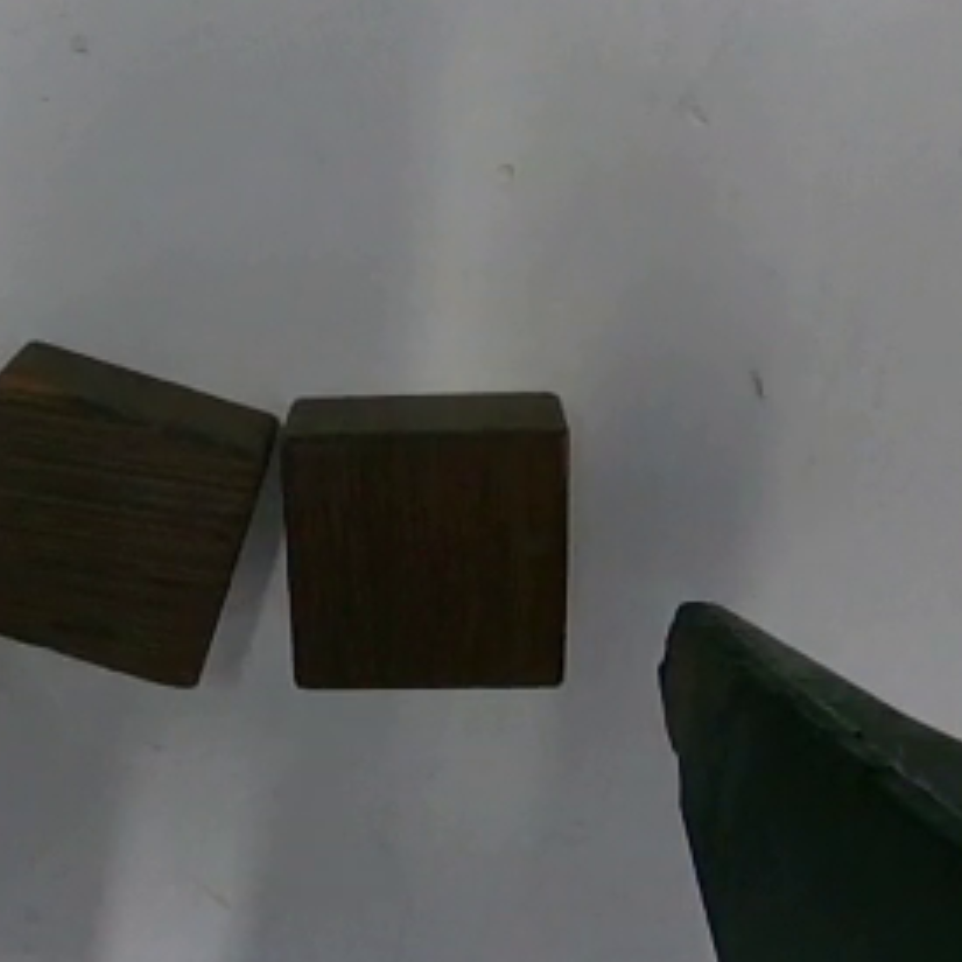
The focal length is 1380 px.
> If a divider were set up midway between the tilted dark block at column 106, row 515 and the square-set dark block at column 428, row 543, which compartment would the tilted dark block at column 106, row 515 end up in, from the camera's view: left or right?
Left.
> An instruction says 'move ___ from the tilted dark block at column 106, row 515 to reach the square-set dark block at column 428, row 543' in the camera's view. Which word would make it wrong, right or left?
Left.
